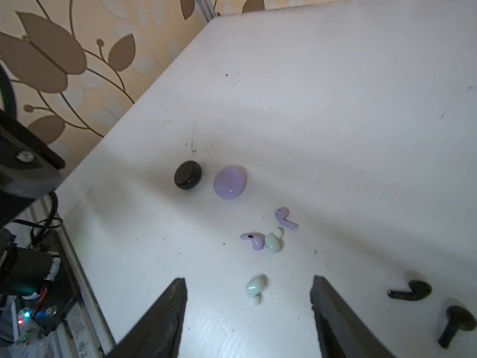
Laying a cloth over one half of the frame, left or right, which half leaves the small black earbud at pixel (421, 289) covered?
Right.
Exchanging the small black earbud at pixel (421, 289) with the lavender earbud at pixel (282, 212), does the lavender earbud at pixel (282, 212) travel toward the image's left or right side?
Right.
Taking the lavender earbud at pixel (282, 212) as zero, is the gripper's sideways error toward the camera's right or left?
Left.
